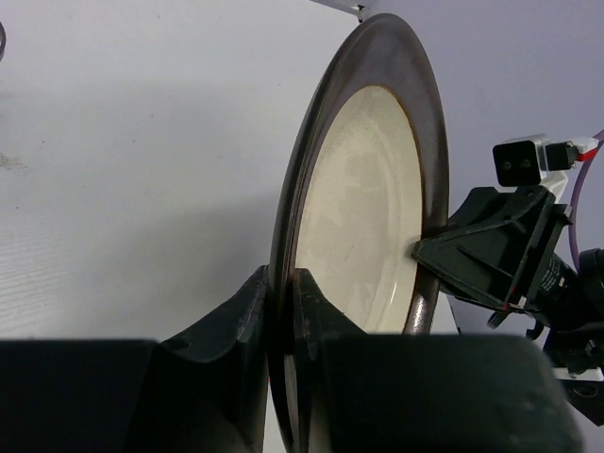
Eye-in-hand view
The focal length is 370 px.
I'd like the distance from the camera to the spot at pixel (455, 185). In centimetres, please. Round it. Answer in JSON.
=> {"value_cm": 71}
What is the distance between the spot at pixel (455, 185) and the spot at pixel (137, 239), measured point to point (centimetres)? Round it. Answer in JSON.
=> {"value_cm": 59}
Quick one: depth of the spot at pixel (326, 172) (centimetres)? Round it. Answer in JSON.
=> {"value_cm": 18}
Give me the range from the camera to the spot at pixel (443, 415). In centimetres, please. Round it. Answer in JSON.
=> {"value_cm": 3}
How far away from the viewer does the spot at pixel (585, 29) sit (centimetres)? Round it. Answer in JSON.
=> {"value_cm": 54}
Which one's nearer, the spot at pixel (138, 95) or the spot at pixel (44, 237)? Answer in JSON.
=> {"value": "spot at pixel (44, 237)"}
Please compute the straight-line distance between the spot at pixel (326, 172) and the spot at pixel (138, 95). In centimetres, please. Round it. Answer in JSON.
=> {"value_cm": 30}
